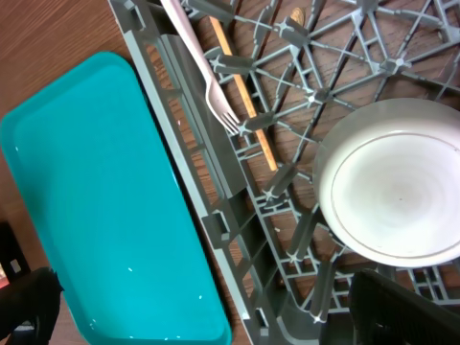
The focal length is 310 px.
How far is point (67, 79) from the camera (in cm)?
40.4
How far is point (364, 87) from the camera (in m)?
0.262
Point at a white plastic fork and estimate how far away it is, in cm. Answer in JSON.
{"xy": [202, 66], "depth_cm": 29.2}
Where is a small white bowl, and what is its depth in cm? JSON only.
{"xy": [403, 182], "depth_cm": 18.8}
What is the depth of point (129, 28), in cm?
24.6
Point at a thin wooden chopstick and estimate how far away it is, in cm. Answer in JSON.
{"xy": [248, 105], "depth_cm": 28.7}
